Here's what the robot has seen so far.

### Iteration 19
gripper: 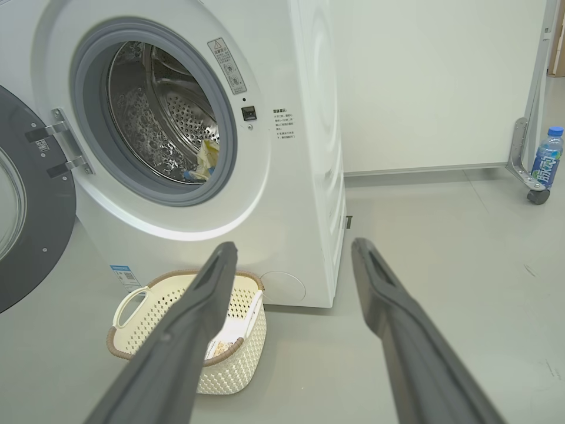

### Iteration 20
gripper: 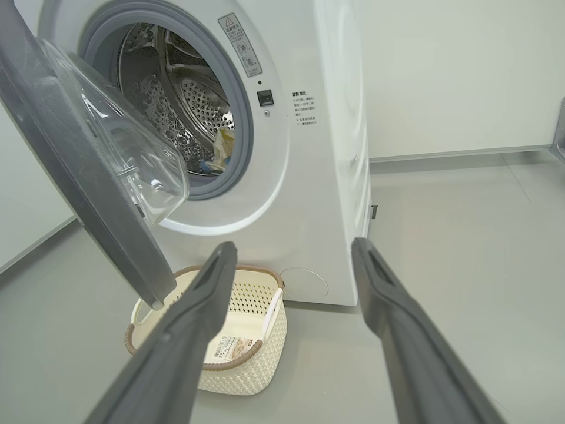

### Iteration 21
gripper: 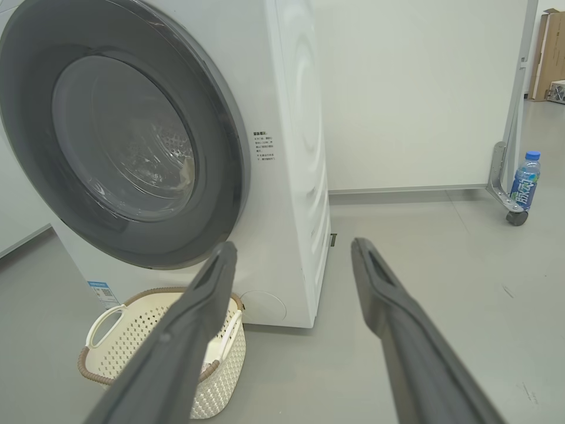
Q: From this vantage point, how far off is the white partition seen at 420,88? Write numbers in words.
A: Nine hundred fourteen millimetres
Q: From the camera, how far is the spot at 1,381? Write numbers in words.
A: Six hundred eighty millimetres
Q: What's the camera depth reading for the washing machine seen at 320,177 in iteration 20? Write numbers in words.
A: Four hundred forty-four millimetres
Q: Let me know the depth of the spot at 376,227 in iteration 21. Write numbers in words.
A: Nine hundred ninety-nine millimetres
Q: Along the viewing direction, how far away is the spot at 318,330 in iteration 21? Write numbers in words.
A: Six hundred sixty-two millimetres
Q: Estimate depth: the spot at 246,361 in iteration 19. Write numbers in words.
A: Five hundred seventeen millimetres
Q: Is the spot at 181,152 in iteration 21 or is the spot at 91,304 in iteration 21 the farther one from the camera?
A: The spot at 91,304 in iteration 21
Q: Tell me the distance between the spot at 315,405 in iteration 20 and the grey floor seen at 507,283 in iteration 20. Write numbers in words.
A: Four hundred sixty-seven millimetres
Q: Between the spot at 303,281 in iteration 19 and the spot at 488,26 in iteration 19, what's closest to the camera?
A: The spot at 303,281 in iteration 19
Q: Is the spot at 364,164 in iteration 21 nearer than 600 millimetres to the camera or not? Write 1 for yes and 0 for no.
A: 0
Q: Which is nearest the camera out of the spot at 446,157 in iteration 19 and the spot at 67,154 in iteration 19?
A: The spot at 67,154 in iteration 19
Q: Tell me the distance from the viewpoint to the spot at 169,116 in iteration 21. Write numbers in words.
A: Four hundred ninety-eight millimetres
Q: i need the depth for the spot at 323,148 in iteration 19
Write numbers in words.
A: Five hundred forty-six millimetres
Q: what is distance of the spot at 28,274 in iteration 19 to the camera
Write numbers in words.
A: Five hundred fifty-three millimetres
